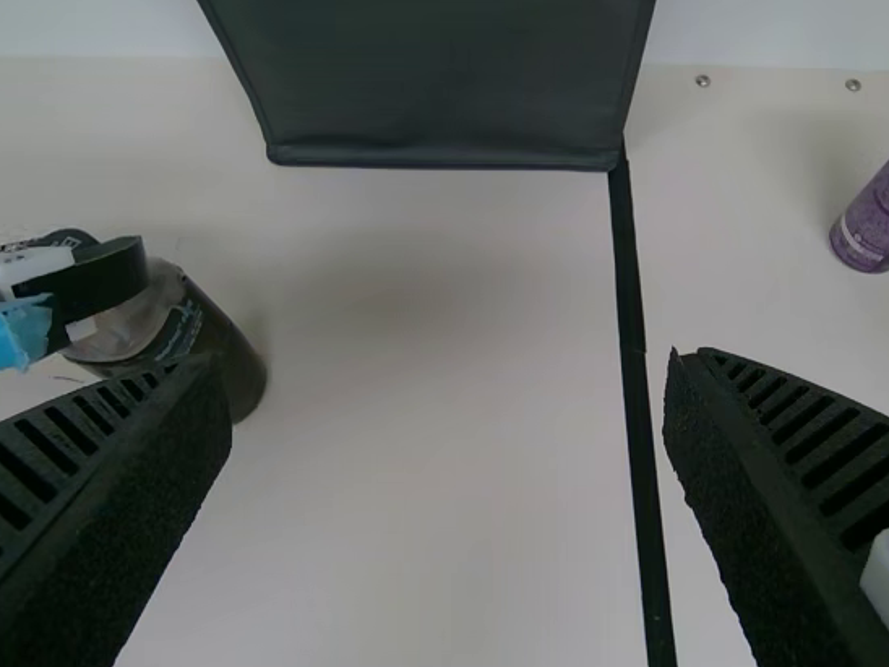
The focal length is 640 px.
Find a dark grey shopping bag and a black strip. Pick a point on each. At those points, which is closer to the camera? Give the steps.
Dark grey shopping bag: at (429, 52), depth ≈ 43.2 cm
Black strip: at (656, 635), depth ≈ 38.7 cm
Depths: 38.7 < 43.2
Answer: black strip
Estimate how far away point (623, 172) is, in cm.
53.8
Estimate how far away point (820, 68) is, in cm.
59.4
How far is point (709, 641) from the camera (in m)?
0.386
